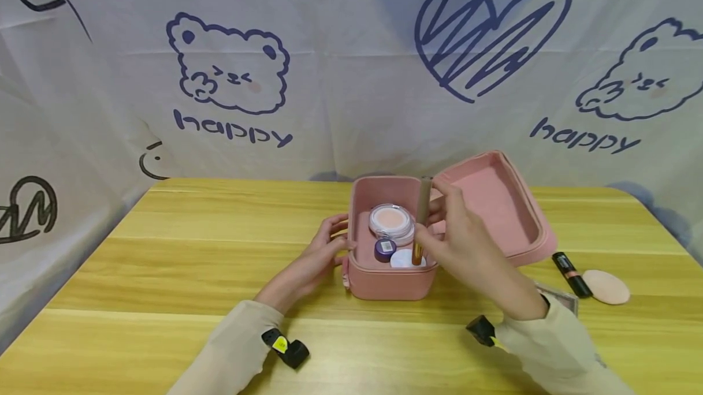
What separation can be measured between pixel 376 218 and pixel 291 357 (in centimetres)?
25.7

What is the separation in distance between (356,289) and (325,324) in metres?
0.066

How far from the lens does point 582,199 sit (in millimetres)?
572

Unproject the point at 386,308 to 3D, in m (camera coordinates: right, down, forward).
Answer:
(0.051, 0.177, 0.415)

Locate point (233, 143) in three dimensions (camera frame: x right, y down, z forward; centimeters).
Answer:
(-22.7, -11.6, 56.7)

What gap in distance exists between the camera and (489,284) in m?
0.265

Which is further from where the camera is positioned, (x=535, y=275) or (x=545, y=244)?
(x=535, y=275)

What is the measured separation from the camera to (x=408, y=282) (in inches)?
14.91

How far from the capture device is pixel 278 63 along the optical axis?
16.87 inches

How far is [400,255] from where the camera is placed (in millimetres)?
450

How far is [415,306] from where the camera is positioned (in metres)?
0.412

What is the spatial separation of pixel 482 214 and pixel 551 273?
183 millimetres

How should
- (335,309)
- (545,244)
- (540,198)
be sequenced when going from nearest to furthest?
(545,244) → (335,309) → (540,198)

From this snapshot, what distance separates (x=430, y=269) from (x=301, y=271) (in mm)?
162

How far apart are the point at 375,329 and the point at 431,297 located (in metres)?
0.095

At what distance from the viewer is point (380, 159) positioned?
570 millimetres

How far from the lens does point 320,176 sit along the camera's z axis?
62.7 cm

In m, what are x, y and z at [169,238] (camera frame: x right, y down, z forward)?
(-0.324, 0.080, 0.523)

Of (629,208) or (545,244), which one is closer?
(545,244)

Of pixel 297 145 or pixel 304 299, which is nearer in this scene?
pixel 304 299

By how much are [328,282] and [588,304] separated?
1.246ft

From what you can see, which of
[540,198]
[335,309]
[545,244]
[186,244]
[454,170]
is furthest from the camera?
[540,198]

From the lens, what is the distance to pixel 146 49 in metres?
0.424
